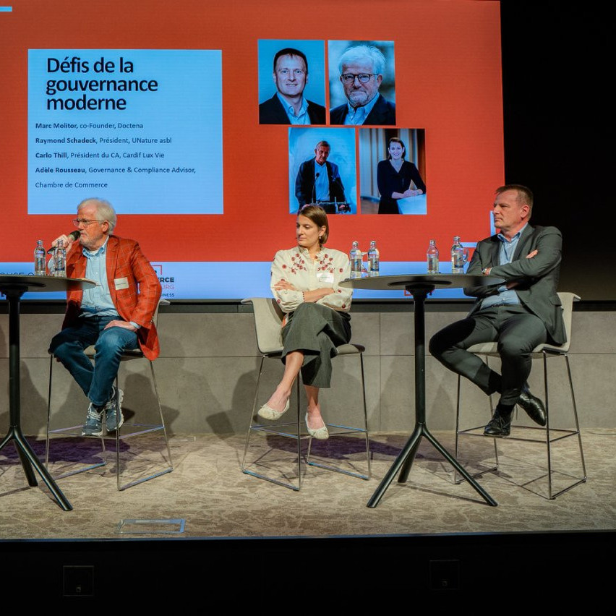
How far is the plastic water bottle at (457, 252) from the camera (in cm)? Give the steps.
Opposite edges: (458, 236), (458, 273)
Physical size ≈ 17.2 cm
Size in the image = 273 − 236 = 37 px
Focal length ≈ 630 px
Depth = focal length × physical size ÷ size in the image = 630 × 17.2 ÷ 37 = 292.9 cm
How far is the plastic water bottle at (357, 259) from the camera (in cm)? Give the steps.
Opposite edges: (356, 241), (356, 278)
Physical size ≈ 17.9 cm
Size in the image = 278 − 241 = 37 px
Depth = focal length × physical size ÷ size in the image = 630 × 17.9 ÷ 37 = 304.8 cm
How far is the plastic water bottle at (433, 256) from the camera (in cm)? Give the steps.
Opposite edges: (432, 239), (433, 273)
Physical size ≈ 16.2 cm
Size in the image = √((433 − 432)² + (273 − 239)²) = 34 px
Depth = focal length × physical size ÷ size in the image = 630 × 16.2 ÷ 34 = 300.2 cm
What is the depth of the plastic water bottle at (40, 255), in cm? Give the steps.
Opposite edges: (39, 239), (40, 275)
Physical size ≈ 16.2 cm
Size in the image = √((40 − 39)² + (275 − 239)²) = 36 px
Depth = focal length × physical size ÷ size in the image = 630 × 16.2 ÷ 36 = 283.5 cm
